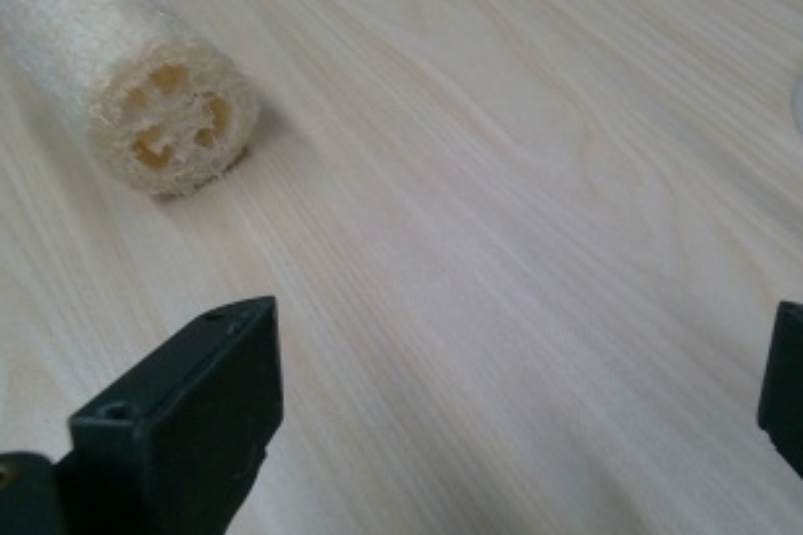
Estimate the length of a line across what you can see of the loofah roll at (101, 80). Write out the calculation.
True span: about 4.1 cm
Edge pixels: (66, 125), (159, 8)
Apparent span = sqrt((159 - 66)^2 + (125 - 8)^2) = 149 px
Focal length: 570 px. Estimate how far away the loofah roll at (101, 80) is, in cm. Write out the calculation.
Distance from the camera = focal length * true span / apparent span = 570 * 4.1 / 149 = 15.7 cm
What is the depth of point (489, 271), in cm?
16.7
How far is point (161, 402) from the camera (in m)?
0.061
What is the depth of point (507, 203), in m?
0.180
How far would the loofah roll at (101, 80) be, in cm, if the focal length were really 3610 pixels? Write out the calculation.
Distance from the camera = focal length * true span / apparent span = 3610 * 4.1 / 149 = 99.3 cm
